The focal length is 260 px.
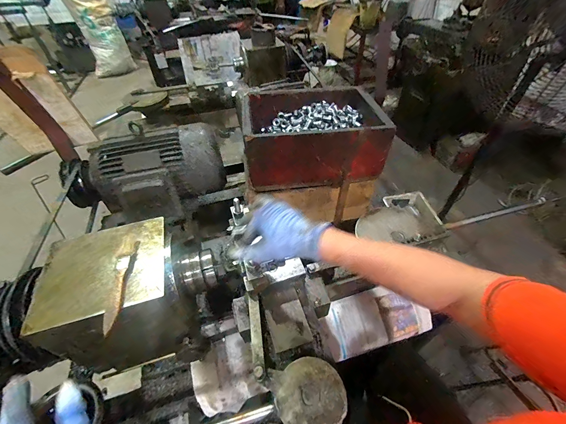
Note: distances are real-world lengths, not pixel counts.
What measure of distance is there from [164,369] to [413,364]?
1.844ft

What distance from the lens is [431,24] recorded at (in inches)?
79.22

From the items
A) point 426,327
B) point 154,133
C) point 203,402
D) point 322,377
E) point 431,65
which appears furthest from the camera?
point 431,65

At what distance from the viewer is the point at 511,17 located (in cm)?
124.3

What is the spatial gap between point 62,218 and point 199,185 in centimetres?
82.2

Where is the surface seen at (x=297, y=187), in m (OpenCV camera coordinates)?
(0.037, -0.066, 0.691)

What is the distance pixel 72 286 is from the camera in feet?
1.209

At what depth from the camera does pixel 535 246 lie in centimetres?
161.4

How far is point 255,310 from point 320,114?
52.2cm

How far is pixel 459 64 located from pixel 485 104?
43.2 cm

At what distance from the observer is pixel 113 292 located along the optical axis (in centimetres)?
35.8

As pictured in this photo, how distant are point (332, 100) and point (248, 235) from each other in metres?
0.537

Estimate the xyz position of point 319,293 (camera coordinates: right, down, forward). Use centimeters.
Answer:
(7.2, 15.9, 51.7)

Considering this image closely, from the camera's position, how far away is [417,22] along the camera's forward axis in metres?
2.093

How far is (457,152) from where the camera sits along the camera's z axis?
81.92 inches

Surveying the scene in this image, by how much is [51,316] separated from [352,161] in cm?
62.9

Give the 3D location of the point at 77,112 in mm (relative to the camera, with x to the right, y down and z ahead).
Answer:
(-569, -277, 730)

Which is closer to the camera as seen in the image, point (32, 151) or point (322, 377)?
point (322, 377)

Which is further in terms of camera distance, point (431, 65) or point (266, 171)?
point (431, 65)

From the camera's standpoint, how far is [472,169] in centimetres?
206.2

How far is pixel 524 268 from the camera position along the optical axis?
1688 millimetres

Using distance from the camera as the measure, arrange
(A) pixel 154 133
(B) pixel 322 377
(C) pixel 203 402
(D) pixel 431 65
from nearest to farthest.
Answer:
(B) pixel 322 377 → (C) pixel 203 402 → (A) pixel 154 133 → (D) pixel 431 65

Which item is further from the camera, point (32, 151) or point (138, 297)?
point (32, 151)
